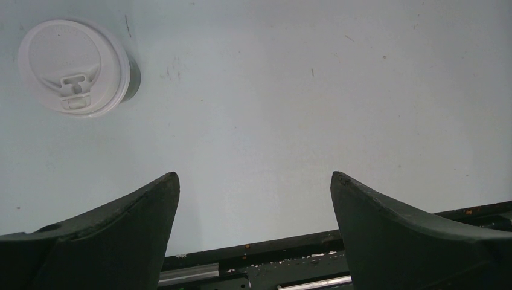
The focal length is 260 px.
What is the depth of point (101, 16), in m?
0.311
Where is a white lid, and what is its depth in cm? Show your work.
Location: (73, 64)
Edge pixels: (66, 113), (80, 23)
Size in the image = √((80 − 66)² + (113 − 23)²) = 91 px
Physical size ≈ 7.8 cm
Depth = focal length × physical size / size in the image = 260 × 7.8 / 91 = 22.3 cm
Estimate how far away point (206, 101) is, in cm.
34.3
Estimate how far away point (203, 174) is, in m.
0.360
